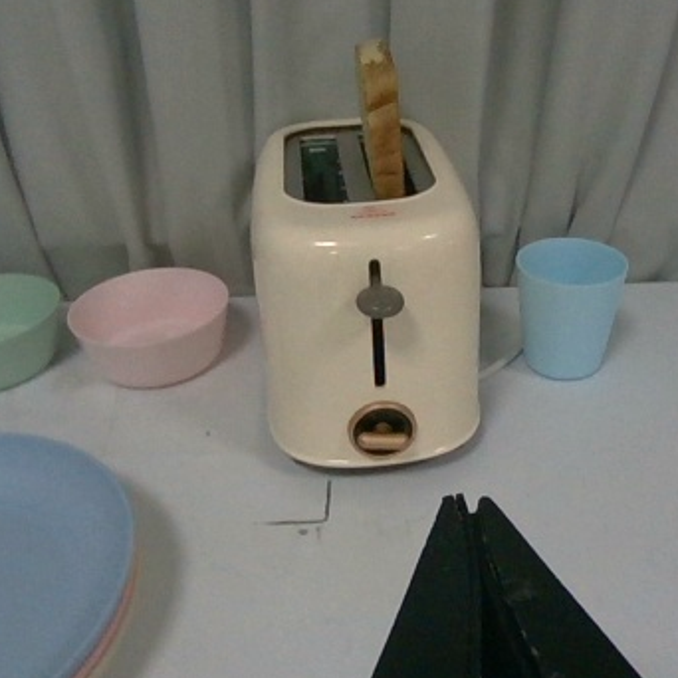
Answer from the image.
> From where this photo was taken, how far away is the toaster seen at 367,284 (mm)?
Depth: 411 millimeters.
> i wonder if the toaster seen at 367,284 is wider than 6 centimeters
yes
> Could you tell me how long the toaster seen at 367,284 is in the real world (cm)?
19 centimeters or so.
